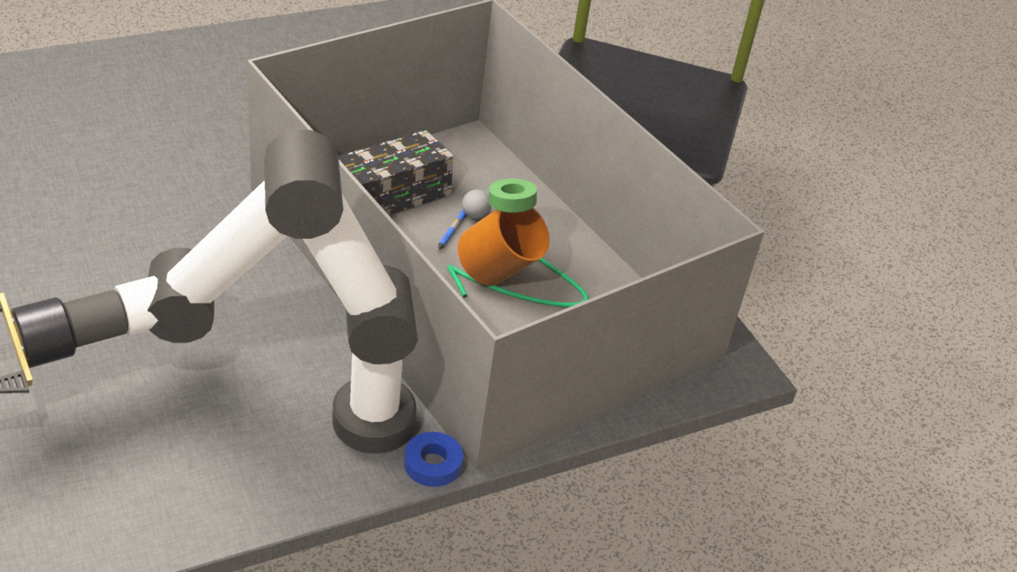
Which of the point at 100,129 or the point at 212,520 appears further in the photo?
the point at 100,129

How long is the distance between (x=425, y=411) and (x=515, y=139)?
0.559 m

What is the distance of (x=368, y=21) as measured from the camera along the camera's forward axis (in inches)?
88.98

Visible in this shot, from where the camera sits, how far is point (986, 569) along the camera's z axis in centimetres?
260.8

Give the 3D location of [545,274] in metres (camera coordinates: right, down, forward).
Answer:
(0.052, -0.017, 1.819)

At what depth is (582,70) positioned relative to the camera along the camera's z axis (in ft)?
9.686

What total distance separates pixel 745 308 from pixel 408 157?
4.775ft

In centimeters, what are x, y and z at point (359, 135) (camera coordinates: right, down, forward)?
(-22.3, -22.6, 194.3)

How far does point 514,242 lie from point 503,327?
135 millimetres

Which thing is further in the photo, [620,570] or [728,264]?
[620,570]

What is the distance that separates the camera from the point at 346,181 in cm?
159.7

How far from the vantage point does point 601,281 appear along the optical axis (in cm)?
182.0

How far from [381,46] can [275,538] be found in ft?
2.472

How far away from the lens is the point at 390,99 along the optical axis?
6.342ft

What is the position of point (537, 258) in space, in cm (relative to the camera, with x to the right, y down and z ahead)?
(3.8, -3.6, 171.7)

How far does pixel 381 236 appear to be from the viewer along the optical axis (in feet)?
5.121

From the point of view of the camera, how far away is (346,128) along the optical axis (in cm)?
191.9

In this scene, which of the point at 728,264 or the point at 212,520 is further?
the point at 728,264

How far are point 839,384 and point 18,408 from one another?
1.943 metres

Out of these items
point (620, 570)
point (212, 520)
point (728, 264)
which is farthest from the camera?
point (620, 570)

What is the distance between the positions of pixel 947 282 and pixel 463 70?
176.5cm

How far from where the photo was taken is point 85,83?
2.034 meters

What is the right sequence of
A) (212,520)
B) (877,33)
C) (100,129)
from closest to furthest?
(212,520) < (100,129) < (877,33)
